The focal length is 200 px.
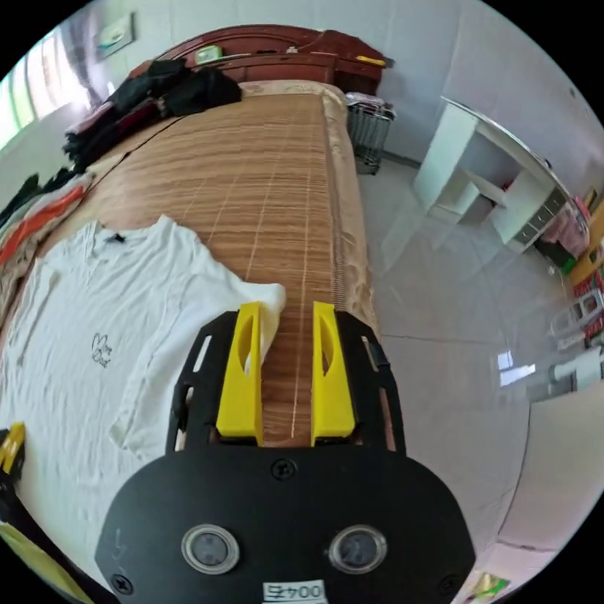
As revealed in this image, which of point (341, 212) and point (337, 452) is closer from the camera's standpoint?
point (337, 452)

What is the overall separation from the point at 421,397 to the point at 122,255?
103.3 cm

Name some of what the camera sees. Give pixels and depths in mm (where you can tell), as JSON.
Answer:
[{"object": "wire basket", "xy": [370, 123]}, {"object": "white short-sleeve shirt", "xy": [104, 338]}, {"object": "wooden headboard", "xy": [280, 39]}, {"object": "sleeve", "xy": [262, 302]}, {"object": "white desk", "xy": [477, 171]}, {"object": "bamboo bed mat", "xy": [265, 178], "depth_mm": 335}]

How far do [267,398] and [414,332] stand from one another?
86.8 centimetres

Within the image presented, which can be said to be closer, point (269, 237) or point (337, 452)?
point (337, 452)

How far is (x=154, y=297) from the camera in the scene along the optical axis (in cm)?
21.3

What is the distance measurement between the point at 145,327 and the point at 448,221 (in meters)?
1.784

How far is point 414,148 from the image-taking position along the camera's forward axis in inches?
55.76

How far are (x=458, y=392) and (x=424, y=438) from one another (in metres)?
0.271

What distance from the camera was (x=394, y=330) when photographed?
0.844 metres

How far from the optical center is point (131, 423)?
0.132 m

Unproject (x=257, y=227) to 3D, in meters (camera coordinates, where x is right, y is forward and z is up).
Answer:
(-0.062, 0.273, 0.106)

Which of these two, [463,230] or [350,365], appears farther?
[463,230]

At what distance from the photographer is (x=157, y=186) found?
0.339 metres

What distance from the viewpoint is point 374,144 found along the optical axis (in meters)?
1.263

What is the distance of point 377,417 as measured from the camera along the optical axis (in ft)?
0.199

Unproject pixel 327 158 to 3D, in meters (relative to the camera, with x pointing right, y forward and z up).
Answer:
(0.062, 0.390, 0.320)

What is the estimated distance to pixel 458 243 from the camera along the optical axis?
115.8 cm
